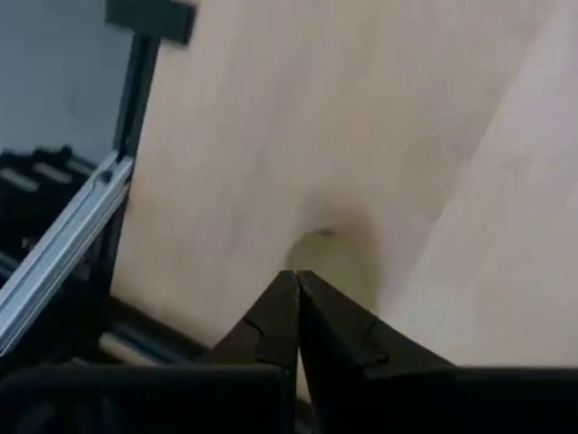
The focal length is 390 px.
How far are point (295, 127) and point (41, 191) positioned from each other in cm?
21.6

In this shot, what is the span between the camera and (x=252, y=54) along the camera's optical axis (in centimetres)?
21.6

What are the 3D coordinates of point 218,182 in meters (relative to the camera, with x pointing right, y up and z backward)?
(-0.045, 0.021, -0.242)

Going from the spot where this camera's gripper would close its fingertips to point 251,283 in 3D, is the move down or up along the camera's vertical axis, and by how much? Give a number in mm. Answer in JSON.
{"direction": "down", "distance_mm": 25}

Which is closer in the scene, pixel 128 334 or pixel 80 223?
pixel 80 223

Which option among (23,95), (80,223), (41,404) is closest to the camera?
(41,404)

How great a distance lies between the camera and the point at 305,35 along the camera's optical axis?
206mm

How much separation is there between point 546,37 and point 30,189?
0.346 metres

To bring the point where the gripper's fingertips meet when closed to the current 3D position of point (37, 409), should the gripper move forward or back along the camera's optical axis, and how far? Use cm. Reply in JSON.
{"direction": "back", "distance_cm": 7.6}

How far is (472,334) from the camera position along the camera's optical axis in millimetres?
222

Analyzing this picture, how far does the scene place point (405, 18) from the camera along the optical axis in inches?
7.57

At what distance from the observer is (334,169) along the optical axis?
22.0 centimetres

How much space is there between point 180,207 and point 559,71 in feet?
0.699

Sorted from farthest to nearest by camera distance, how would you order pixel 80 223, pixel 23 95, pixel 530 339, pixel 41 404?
pixel 23 95 > pixel 80 223 > pixel 530 339 > pixel 41 404

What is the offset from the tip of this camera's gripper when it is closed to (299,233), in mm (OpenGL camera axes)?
(5, 10, -126)

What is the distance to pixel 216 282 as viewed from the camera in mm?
261

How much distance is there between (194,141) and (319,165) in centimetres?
8.0

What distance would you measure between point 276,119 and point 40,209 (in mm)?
216

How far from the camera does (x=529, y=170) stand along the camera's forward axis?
0.195m

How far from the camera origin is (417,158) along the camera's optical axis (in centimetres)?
20.7

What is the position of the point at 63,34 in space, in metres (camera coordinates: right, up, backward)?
(-0.152, 0.123, -0.249)

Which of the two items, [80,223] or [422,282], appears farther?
[80,223]

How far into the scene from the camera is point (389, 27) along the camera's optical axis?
0.195 metres

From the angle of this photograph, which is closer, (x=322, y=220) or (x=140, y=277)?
(x=322, y=220)

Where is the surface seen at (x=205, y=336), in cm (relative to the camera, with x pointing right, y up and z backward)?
(-6.1, -8.6, -27.6)

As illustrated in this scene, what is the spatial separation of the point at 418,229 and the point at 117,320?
0.714ft

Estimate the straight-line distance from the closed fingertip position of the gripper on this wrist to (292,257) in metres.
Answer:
0.131
